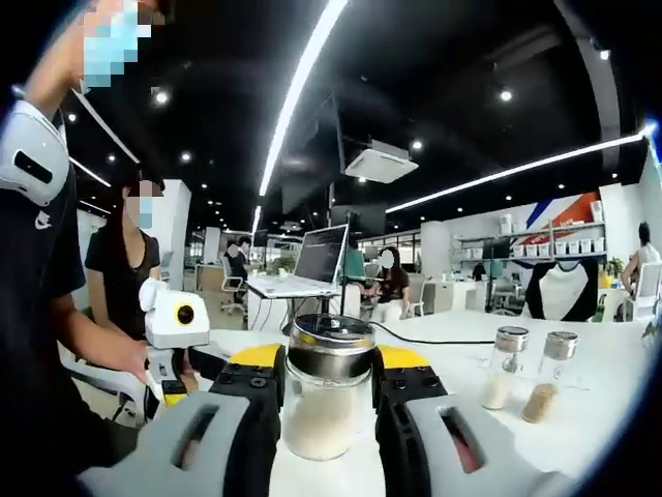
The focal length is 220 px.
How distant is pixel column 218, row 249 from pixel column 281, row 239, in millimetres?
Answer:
Around 1952 millimetres.
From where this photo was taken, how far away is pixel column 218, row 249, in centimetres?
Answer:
Around 588.5 centimetres.
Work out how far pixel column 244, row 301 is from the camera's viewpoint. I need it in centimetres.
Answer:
Around 381.3 centimetres.
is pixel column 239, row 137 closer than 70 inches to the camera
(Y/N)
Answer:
N.
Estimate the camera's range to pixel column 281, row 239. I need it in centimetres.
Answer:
Around 605.5 centimetres.
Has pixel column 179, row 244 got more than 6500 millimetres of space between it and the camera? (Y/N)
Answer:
N.
